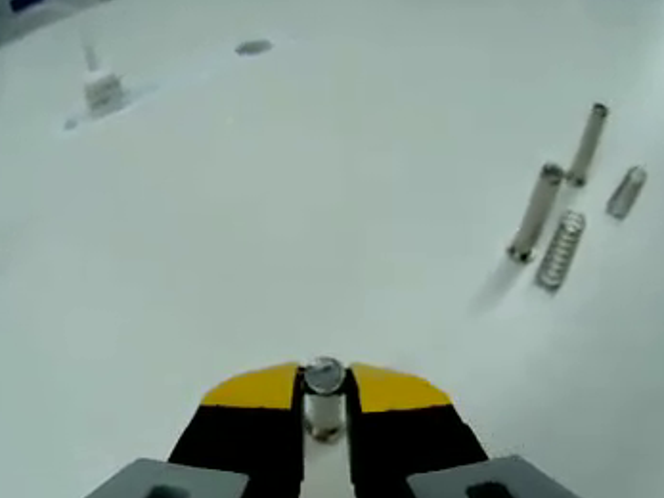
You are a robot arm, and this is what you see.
[request] How much distance lies between the point at (636, 318) and the point at (43, 380), point to point? Measure in meters.
[reply] 0.307 m
[request] Tell me how far it is between the point at (538, 297) and the point at (297, 54). Measure in meters.
[reply] 0.328 m
[request] please estimate depth for the point at (297, 54)
Measure in meters.
[reply] 0.381 m
[request] camera to the point at (10, 244) longer than camera to the point at (452, 81)? Yes or no?
[reply] no
[request] How far into the scene is the point at (188, 226), counting from the camera? Measure in meters.
[reply] 0.230 m
[request] How far are the point at (188, 226) and the point at (452, 81) from each other? Measure in meters.
[reply] 0.261 m
[request] What distance separates the point at (43, 380) from the camera? Measure in meters.
[reply] 0.162 m
[request] Please report the distance between the lens and the point at (636, 318). Measure in meters.
[reply] 0.172 m
